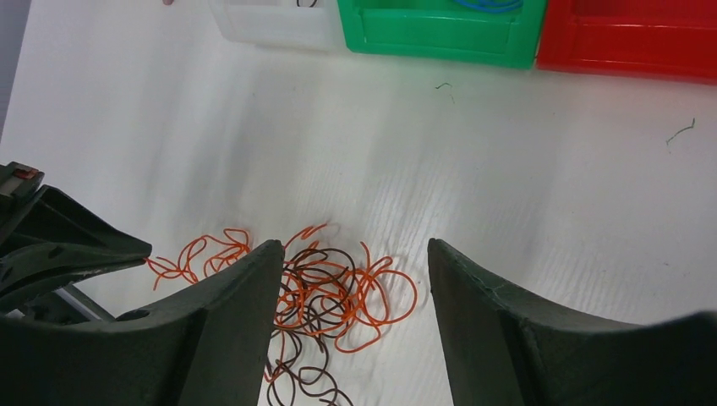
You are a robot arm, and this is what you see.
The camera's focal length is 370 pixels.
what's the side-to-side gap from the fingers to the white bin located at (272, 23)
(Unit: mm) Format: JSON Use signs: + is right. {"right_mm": -62}
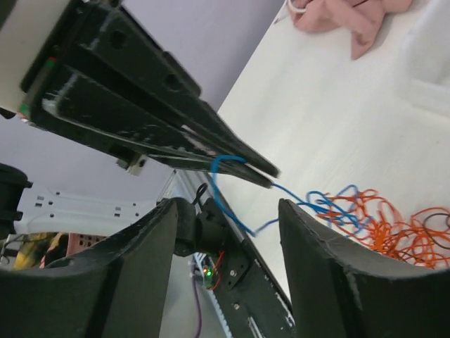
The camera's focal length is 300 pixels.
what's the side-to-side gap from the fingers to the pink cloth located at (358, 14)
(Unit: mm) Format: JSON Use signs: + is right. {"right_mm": 190}
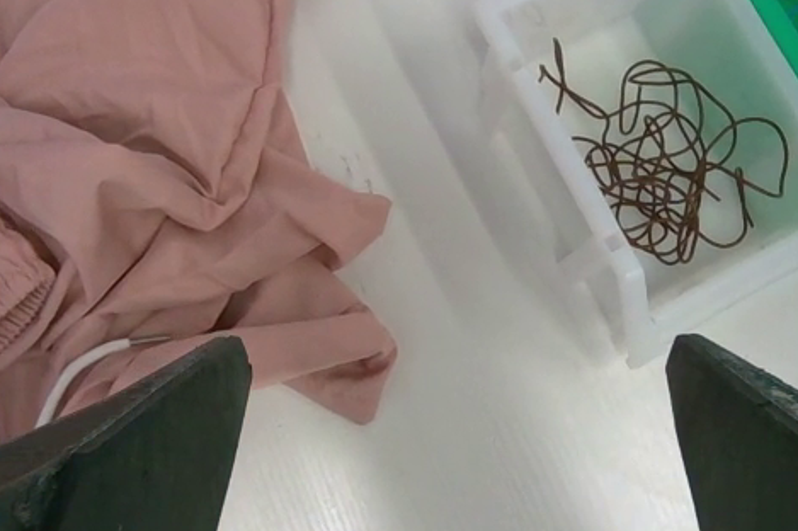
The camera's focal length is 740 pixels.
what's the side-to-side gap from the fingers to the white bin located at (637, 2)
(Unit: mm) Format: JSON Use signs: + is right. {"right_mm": 97}
